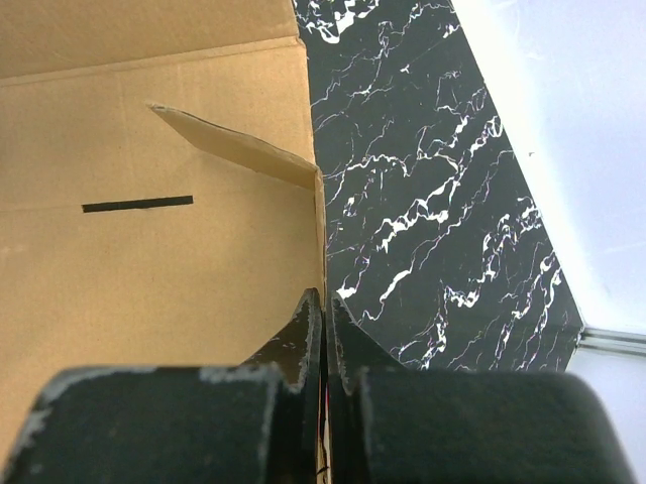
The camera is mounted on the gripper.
**pixel (498, 150) further than 30 cm from cam
(A) No (B) Yes**
B

**the depth at pixel (106, 311)?
(A) 12.5 cm (B) 8.2 cm (C) 19.1 cm**
C

**How much farther off is pixel (463, 31) than pixel (20, 173)?
(A) 57.8 cm (B) 119.9 cm (C) 27.9 cm**
C

